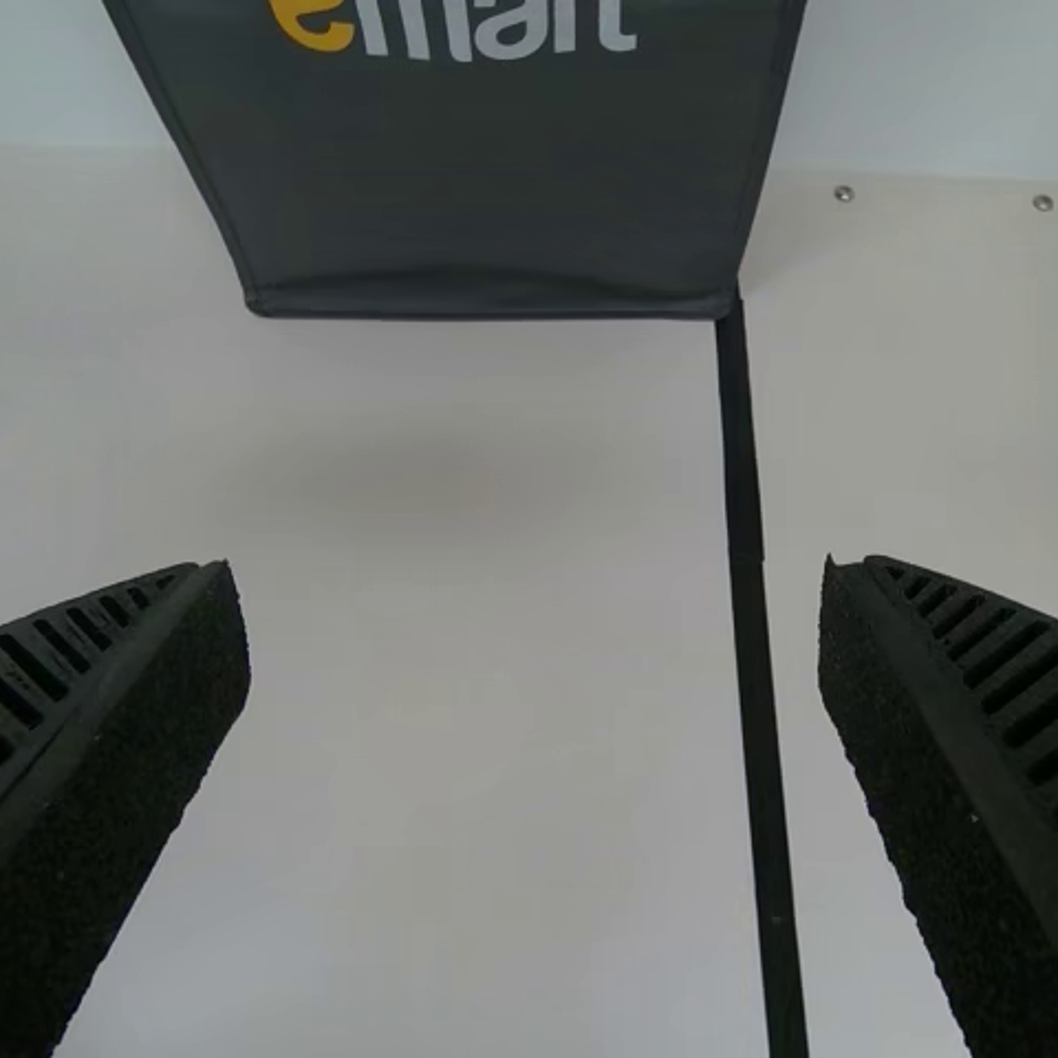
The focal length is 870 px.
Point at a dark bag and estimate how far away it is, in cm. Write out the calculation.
Location: (472, 159)
Opposite edges: (186, 158), (765, 158)
Size in pixels = 765 - 186 = 579 px
True size: about 28.9 cm
Distance from the camera = focal length * true size / size in pixels = 870 * 28.9 / 579 = 43.4 cm
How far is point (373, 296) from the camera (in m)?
0.51
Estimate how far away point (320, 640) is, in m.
0.44
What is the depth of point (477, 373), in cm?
51.4
